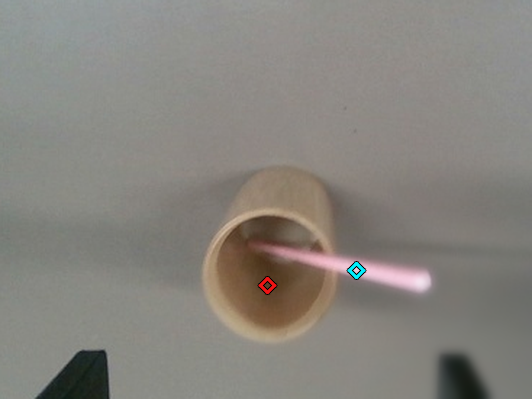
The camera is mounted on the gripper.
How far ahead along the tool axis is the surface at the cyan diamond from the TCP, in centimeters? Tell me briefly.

12.9 centimetres more.

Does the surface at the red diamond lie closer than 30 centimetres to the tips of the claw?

yes

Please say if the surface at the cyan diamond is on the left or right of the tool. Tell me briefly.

It's right for the surface at the cyan diamond.

